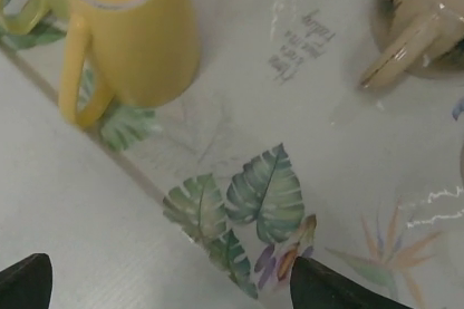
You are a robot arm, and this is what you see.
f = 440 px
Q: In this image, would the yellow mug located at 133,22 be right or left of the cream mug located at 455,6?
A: left
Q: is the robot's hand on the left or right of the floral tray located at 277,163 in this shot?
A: left
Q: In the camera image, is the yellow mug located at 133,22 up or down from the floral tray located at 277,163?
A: up
